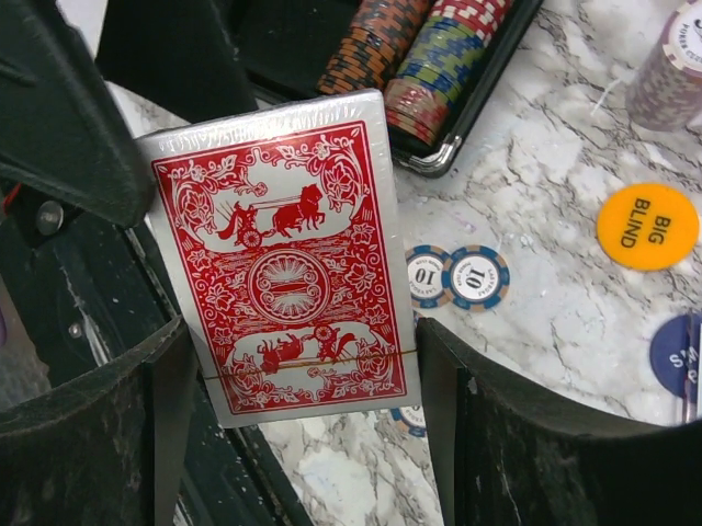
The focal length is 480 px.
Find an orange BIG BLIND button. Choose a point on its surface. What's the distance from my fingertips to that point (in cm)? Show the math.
Where the fingertips would meet: at (311, 326), depth ≈ 14.9 cm
Orange BIG BLIND button: at (646, 218), depth ≈ 26.0 cm
Ahead = object depth − fingertip depth = 26.0 − 14.9 = 11.1 cm
Right of the fingertips ≈ 18.1 cm
Down from the fingertips ≈ -4.5 cm
Total distance = √(ahead² + right² + down²) = √(11.1² + 18.1² + (-4.5)²) = 21.7 cm
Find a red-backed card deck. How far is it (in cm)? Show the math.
Location: (272, 216)
Edge pixels: (259, 111), (301, 416)
Size in the image = √((301 − 259)² + (416 − 111)²) = 308 px
Real size ≈ 8.4 cm
Distance from the camera = focal length × real size ÷ size in the image = 480 × 8.4 ÷ 308 = 13.1 cm
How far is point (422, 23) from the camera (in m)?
0.286
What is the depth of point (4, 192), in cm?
43.2
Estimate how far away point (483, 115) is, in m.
0.299
